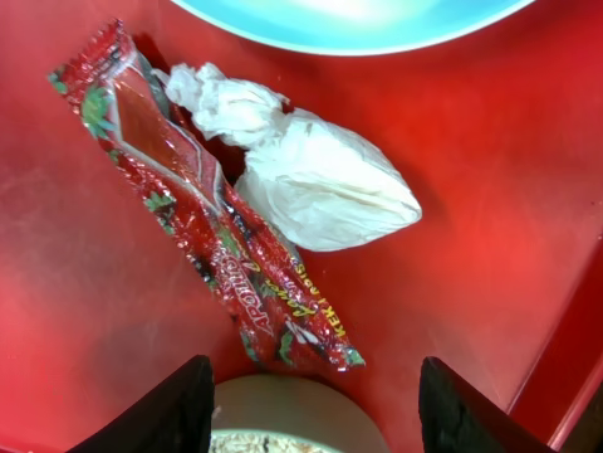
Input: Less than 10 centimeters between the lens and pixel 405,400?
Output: no
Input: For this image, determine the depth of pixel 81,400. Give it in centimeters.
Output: Pixel 81,400 sits about 18.7 centimeters away.
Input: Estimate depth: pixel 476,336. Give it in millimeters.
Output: Around 157 millimeters.
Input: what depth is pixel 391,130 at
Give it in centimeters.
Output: It's about 14.0 centimeters away.
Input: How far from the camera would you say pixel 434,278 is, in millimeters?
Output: About 153 millimeters.
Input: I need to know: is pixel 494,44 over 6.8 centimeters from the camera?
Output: yes
